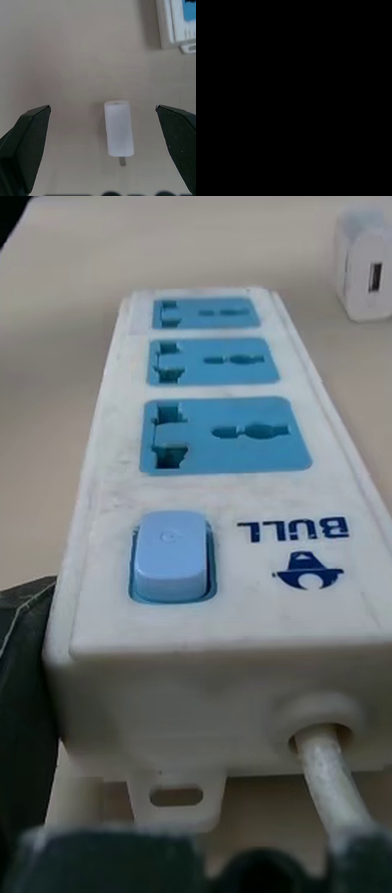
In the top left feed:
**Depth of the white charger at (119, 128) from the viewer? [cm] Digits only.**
14.6

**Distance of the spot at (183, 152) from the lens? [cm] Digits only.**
7.7

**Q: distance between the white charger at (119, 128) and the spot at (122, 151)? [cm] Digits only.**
2.0

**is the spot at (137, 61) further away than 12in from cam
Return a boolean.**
false

